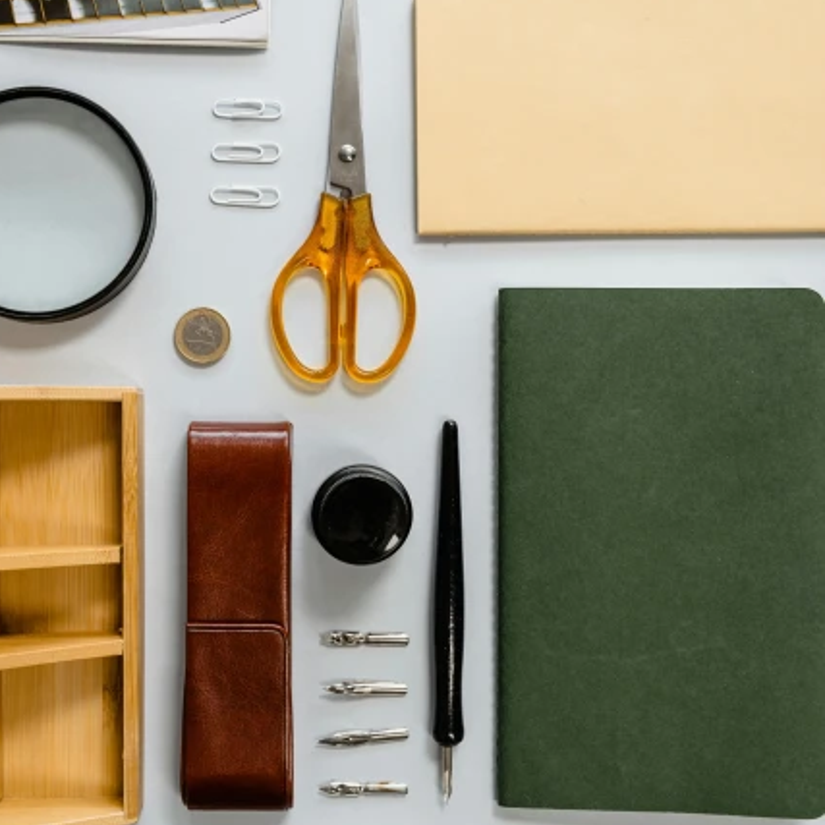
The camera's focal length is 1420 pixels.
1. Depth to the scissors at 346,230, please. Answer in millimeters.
587
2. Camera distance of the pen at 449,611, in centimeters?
57.9
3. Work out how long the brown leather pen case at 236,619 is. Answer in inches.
6.0
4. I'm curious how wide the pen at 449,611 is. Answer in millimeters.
11
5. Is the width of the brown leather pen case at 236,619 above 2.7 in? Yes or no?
no
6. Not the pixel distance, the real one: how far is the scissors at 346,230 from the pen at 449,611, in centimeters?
16.1
